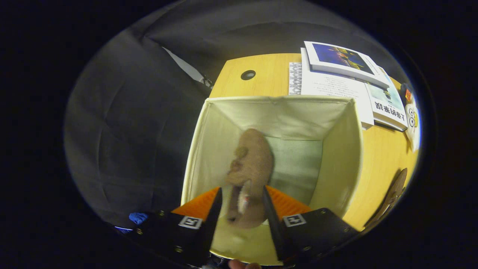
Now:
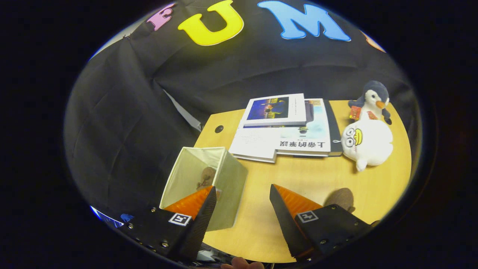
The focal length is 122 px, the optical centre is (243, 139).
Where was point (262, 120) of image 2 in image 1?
[344, 67]
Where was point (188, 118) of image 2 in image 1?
[190, 72]
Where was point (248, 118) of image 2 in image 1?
[319, 59]
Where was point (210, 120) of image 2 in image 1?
[228, 65]
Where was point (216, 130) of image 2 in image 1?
[244, 77]
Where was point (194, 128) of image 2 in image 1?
[198, 82]
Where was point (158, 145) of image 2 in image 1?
[154, 112]
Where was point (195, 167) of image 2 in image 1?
[235, 141]
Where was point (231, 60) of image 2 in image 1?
out of view
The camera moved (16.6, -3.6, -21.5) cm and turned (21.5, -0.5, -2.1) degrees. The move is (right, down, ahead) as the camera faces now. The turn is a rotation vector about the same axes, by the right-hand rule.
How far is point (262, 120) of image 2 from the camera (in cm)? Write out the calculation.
Match in image 1: (344, 67)
Lens distortion: too large to triangulate
Estimated depth ≈ 40.8 cm
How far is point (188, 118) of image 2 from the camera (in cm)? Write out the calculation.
Match in image 1: (190, 72)
Lens distortion: too large to triangulate
Estimated depth ≈ 101.9 cm
